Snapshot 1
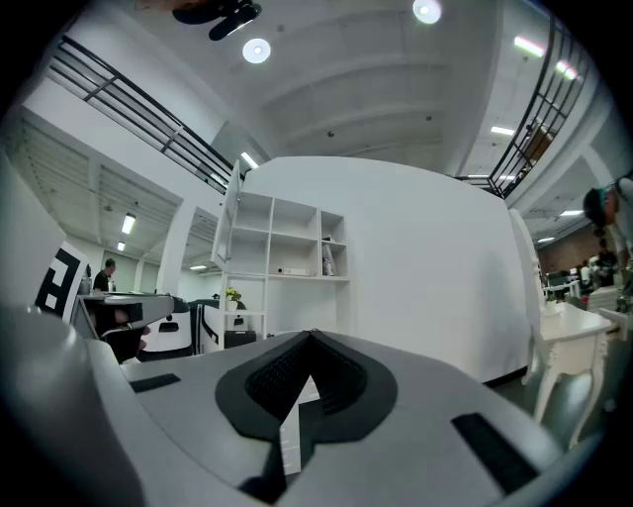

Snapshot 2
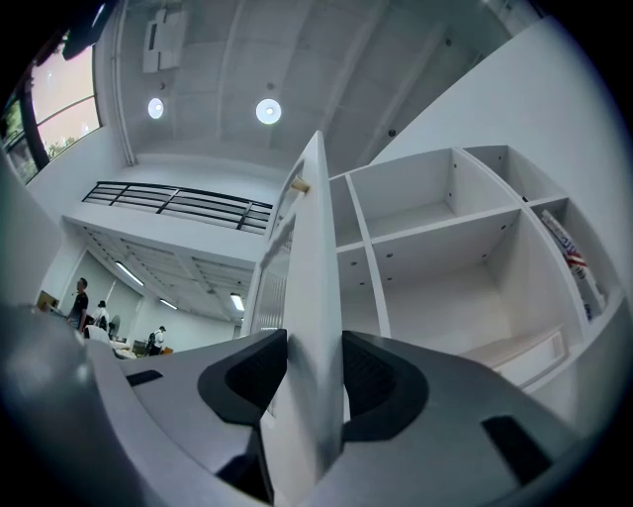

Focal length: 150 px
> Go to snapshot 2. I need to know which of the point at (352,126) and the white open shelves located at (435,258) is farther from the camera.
The point at (352,126)
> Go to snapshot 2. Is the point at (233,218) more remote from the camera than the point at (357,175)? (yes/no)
Yes
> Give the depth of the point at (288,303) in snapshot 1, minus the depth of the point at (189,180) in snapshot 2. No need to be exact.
-0.8 m
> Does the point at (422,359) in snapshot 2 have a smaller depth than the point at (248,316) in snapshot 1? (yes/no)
Yes
